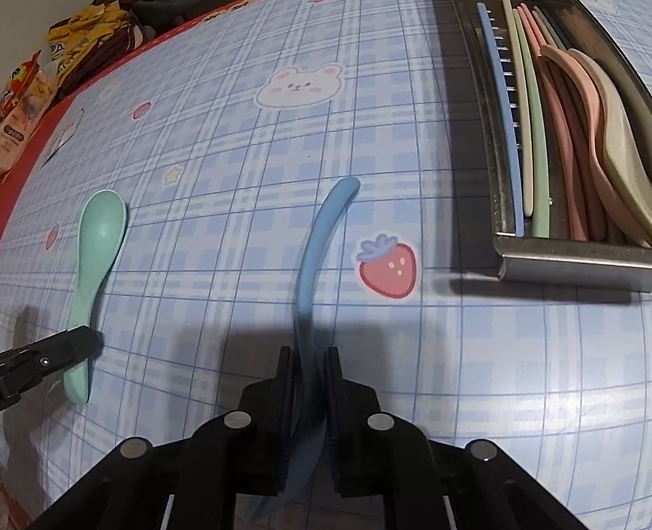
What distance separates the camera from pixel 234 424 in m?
0.076

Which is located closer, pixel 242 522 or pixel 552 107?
pixel 242 522

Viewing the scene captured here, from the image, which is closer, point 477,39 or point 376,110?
point 477,39

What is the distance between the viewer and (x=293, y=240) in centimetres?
16.2

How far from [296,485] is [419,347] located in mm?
73

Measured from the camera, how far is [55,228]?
262 millimetres

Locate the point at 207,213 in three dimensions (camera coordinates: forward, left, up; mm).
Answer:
(188, 69, 30)

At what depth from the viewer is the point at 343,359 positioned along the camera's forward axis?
0.432ft

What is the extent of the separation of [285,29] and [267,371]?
0.297 meters

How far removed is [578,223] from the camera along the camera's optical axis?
114 mm

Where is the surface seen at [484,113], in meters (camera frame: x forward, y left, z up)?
(0.109, -0.061, 0.057)

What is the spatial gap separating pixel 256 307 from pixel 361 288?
49 millimetres

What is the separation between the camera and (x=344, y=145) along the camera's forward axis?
0.176 metres

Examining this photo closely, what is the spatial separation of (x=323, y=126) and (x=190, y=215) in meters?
0.096

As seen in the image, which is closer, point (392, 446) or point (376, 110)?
point (392, 446)

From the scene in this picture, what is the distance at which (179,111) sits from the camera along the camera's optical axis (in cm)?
25.5

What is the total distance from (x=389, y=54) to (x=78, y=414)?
1.064 feet

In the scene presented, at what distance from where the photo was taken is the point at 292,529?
107 mm

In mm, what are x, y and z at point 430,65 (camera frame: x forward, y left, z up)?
(184, -69, 129)

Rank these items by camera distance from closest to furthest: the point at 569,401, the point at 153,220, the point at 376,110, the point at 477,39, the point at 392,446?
the point at 392,446, the point at 569,401, the point at 477,39, the point at 376,110, the point at 153,220

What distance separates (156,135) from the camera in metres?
0.251

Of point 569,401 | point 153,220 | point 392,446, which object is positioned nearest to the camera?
point 392,446

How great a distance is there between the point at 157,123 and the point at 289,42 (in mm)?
139
